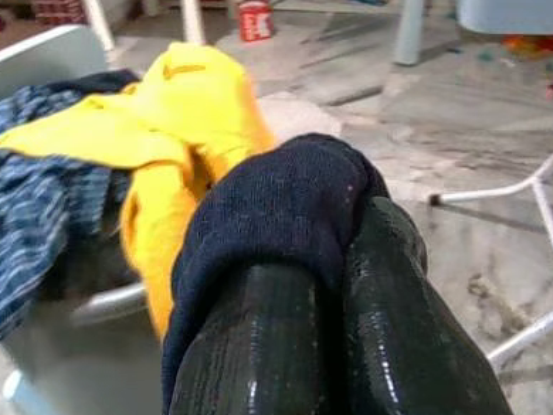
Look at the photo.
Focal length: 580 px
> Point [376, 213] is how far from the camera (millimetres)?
Estimated at 86 millimetres.
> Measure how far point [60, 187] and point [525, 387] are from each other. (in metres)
Roughly 0.877 metres.
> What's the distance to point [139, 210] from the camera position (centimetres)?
Roughly 41.5 centimetres.
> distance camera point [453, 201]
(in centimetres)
It's 137.6 centimetres away.
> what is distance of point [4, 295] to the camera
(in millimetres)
382 millimetres from the camera.
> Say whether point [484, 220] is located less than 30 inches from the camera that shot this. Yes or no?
No.
